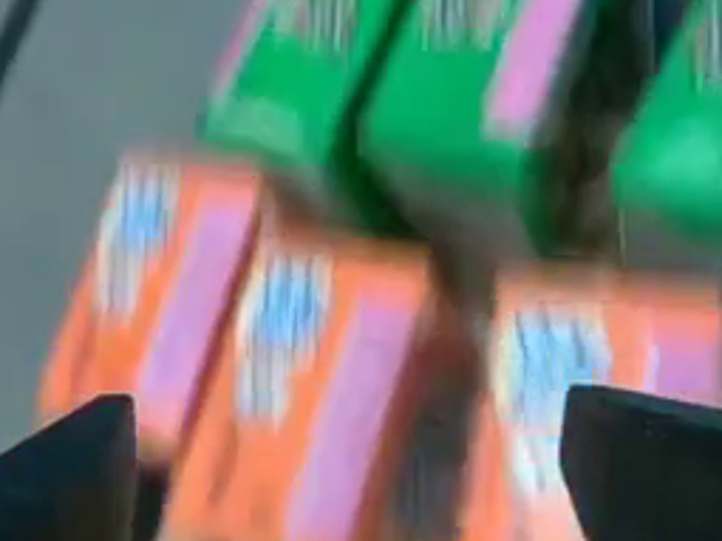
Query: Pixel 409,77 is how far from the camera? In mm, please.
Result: 218
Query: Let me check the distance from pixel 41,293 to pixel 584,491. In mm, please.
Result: 1676
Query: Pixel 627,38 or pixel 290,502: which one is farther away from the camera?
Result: pixel 627,38
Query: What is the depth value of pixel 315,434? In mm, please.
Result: 195
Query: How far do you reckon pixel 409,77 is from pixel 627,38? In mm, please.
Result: 62
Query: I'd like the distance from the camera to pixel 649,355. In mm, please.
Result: 182
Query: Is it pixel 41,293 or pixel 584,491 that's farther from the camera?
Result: pixel 41,293
